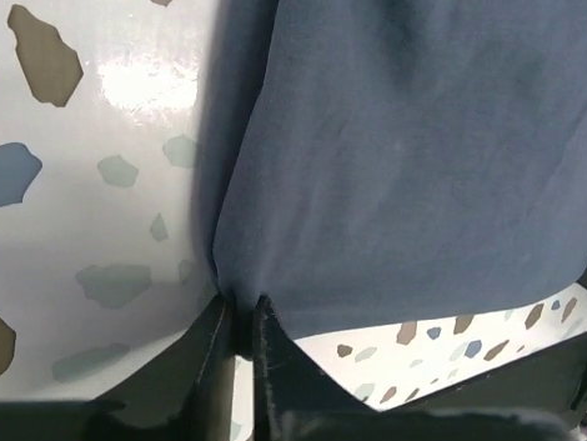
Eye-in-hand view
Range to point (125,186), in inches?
Looks like 4.5in.
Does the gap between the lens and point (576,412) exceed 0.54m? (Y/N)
N
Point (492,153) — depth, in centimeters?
17.6cm.
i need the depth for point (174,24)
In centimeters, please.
The depth is 10.3cm.
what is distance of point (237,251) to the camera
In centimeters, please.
Depth: 13.3cm.
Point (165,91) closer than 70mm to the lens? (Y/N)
N
